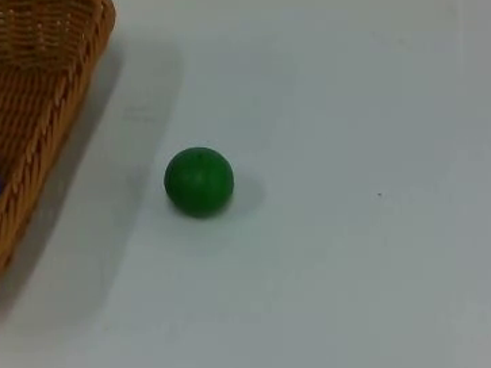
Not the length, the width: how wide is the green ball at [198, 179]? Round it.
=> I'd put it at 4 centimetres.
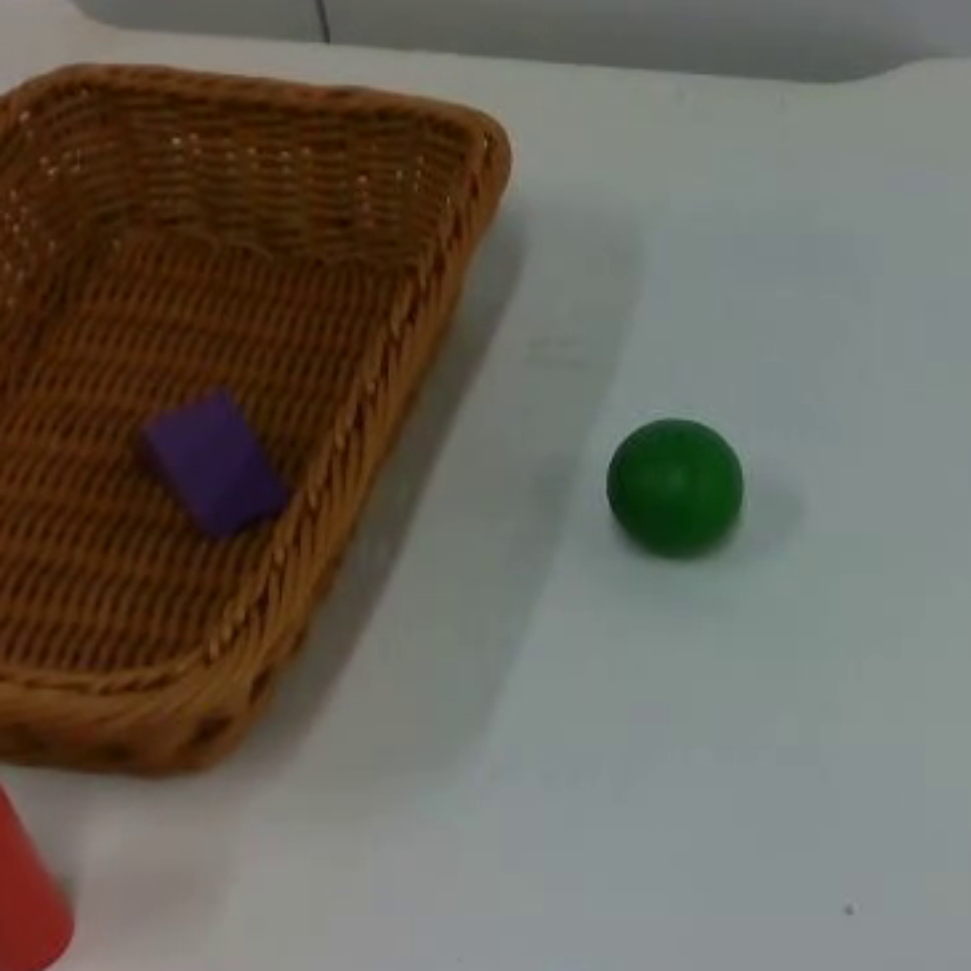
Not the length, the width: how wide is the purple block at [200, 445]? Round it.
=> I'd put it at 3 centimetres.
